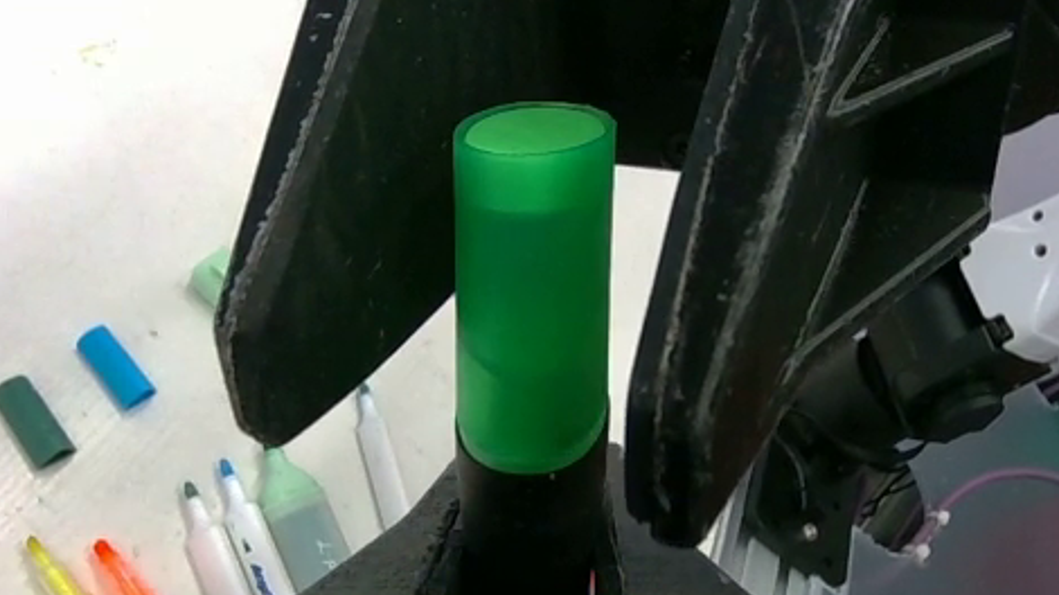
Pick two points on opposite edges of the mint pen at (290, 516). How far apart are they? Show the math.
True size ~ 2.3 cm
Endpoints: (269, 526), (327, 501)
Size in pixels = sqrt((327 - 269)**2 + (526 - 501)**2) = 63 px
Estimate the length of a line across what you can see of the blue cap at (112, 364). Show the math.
True size ~ 3.2 cm
Endpoints: (88, 332), (141, 403)
Size in pixels = sqrt((141 - 88)**2 + (403 - 332)**2) = 89 px
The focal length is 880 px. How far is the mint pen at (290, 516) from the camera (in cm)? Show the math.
Distance from the camera = focal length * true size / size in pixels = 880 * 2.3 / 63 = 32.1 cm
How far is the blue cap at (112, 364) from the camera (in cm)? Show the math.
Distance from the camera = focal length * true size / size in pixels = 880 * 3.2 / 89 = 31.6 cm
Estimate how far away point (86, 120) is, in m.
0.361
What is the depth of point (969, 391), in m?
0.422
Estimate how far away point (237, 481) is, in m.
0.320
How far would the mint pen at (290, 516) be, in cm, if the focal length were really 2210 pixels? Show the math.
Distance from the camera = focal length * true size / size in pixels = 2210 * 2.3 / 63 = 80.7 cm
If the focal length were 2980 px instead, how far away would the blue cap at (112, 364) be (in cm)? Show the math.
Distance from the camera = focal length * true size / size in pixels = 2980 * 3.2 / 89 = 107.1 cm
